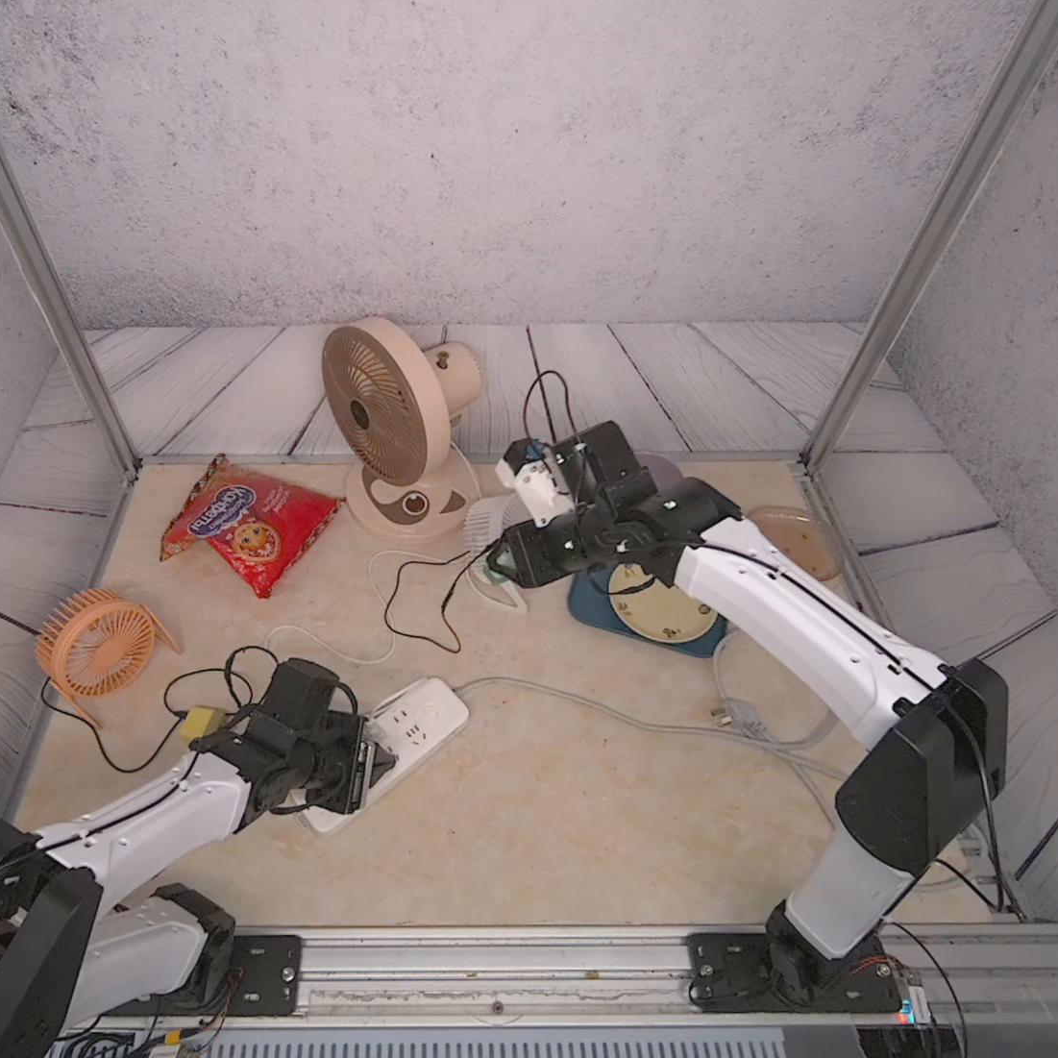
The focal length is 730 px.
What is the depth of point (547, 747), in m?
0.909
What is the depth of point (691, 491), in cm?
59.9
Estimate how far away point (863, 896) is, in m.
0.559
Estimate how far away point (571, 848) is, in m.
0.830
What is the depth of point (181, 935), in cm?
61.2
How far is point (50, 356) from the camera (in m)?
1.048
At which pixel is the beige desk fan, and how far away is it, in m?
(396, 401), 0.926 m
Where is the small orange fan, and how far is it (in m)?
(94, 644), 0.895 m
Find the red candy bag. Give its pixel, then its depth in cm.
(261, 525), 106.3 cm
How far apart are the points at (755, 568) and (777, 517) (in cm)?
67.9
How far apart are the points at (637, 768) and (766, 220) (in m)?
0.731
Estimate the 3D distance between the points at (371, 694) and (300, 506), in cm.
31.1
